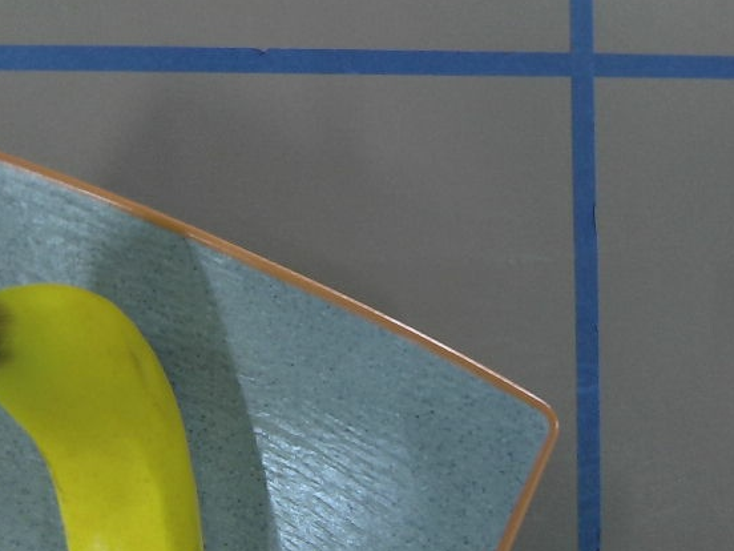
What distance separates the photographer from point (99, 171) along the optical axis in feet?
0.816

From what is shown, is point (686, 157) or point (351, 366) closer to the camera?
point (351, 366)

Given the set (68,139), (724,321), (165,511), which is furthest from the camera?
(724,321)

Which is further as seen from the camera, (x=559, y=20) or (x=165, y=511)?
(x=559, y=20)

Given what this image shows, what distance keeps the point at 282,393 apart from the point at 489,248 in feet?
0.358

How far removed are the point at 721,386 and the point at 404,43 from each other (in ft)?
0.663

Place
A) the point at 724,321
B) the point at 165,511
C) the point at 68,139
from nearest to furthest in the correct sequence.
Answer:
the point at 165,511 → the point at 68,139 → the point at 724,321

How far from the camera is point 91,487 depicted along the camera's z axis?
17.9 centimetres

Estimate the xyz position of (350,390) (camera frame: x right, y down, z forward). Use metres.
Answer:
(-0.006, 0.038, 0.205)

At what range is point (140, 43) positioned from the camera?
0.820ft

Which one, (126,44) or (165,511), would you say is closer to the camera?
(165,511)

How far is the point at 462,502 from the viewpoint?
0.203 metres

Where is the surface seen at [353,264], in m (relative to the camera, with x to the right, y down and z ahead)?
(-0.006, -0.005, 0.256)

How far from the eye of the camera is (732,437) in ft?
0.881

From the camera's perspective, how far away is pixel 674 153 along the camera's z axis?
0.875 feet

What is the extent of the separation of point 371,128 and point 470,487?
0.145m

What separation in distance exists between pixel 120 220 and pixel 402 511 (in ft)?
0.432

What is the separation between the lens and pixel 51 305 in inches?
6.40

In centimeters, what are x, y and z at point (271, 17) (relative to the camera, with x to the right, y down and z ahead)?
(-3.9, -10.5, 25.4)

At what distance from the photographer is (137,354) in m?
0.178

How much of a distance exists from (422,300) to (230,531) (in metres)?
0.115

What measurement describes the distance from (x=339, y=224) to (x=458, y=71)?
3.20 inches

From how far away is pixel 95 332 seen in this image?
16.9 centimetres
